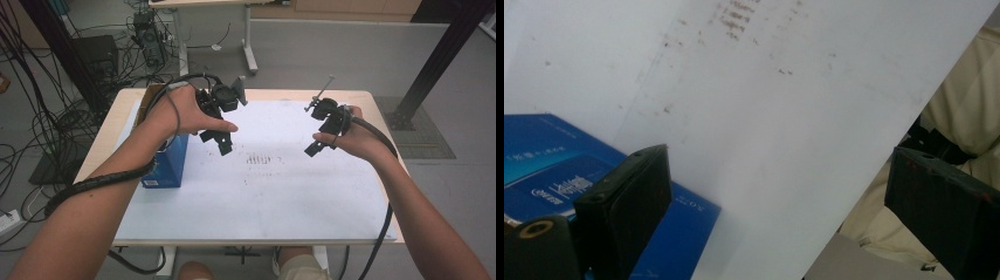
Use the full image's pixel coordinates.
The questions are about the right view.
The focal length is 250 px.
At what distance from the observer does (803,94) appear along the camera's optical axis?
0.285m

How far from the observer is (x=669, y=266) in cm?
18.5

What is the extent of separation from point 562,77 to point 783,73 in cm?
25.7

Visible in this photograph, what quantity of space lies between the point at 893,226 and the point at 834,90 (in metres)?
0.261

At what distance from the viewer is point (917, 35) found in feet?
0.933

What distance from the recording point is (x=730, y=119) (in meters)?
0.292

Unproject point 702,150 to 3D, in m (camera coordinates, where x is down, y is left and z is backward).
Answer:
(0.012, 0.058, -0.299)

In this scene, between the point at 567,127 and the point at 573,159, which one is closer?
the point at 573,159

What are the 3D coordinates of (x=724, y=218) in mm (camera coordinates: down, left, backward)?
(96, 34, -311)

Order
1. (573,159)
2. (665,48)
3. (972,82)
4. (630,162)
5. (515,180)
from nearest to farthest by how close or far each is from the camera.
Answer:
(630,162)
(515,180)
(573,159)
(665,48)
(972,82)

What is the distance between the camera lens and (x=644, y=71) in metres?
0.288

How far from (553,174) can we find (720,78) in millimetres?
178

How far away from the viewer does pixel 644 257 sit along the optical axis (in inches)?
7.09

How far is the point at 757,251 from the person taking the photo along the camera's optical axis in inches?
12.43

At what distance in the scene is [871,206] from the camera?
0.417 m

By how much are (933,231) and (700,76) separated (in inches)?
10.18

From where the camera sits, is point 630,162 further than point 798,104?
No

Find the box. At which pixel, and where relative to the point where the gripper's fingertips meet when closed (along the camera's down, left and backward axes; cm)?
(557,175), offset (2.2, 17.1, -9.5)
